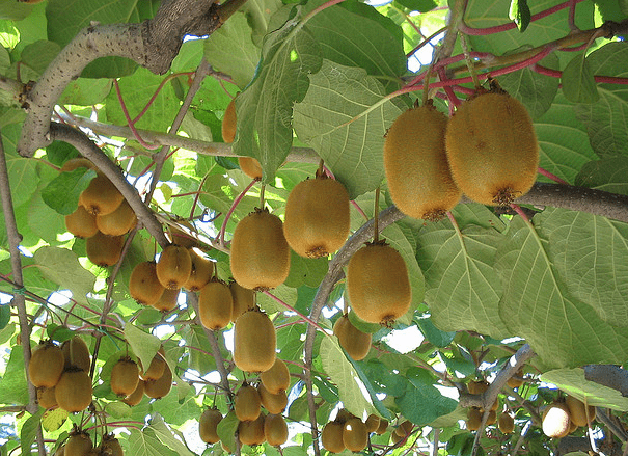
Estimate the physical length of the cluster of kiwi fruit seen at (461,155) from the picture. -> 8.8 cm.
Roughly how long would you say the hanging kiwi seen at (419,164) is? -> 6.7 cm.
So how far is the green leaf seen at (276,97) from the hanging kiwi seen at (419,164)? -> 10.7 cm.
